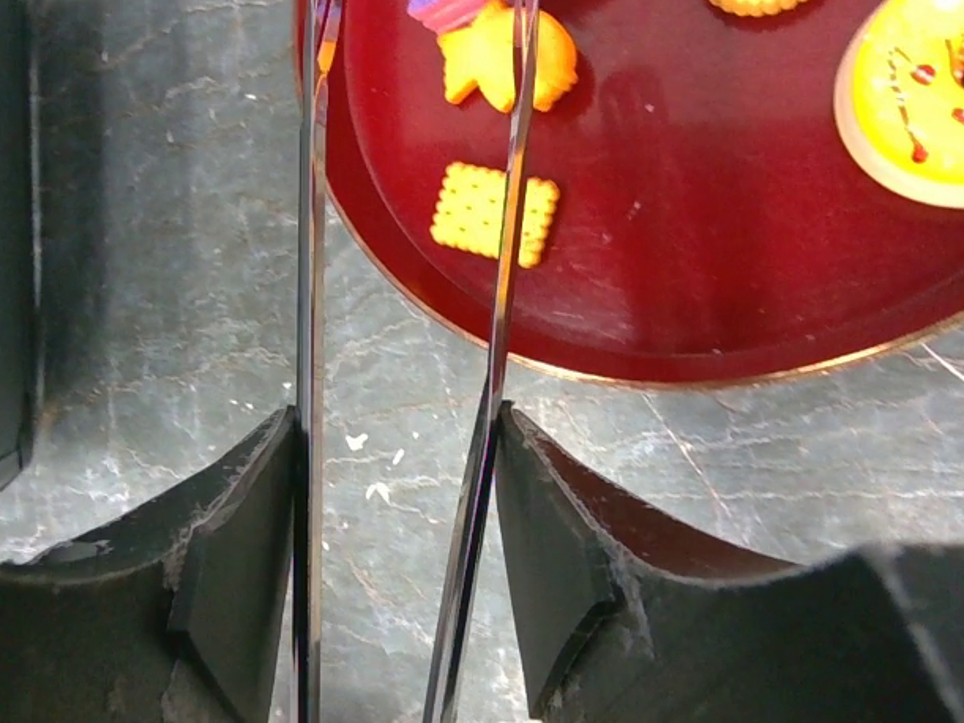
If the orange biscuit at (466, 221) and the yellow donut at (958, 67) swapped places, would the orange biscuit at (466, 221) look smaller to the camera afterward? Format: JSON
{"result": "no"}
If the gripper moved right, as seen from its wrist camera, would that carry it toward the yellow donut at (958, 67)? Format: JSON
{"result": "yes"}
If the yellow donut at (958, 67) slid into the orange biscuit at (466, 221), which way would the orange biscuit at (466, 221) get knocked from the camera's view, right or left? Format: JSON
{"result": "left"}
